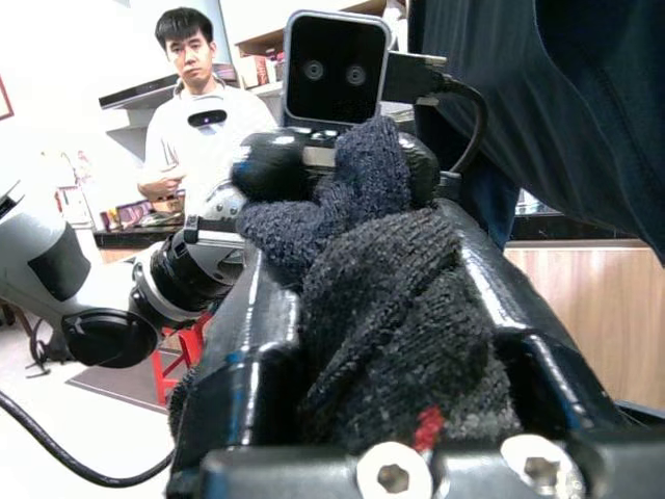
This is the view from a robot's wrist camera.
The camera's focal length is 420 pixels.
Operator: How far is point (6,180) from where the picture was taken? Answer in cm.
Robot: Approx. 23 centimeters
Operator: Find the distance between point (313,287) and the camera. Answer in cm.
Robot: Approx. 6 centimeters
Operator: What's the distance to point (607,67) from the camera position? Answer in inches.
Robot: Approx. 8 inches
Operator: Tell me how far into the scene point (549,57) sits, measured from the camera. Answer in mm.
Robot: Approx. 230 millimeters
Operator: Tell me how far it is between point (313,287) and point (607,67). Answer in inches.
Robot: Approx. 9 inches
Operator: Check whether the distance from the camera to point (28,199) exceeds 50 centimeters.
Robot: Nope
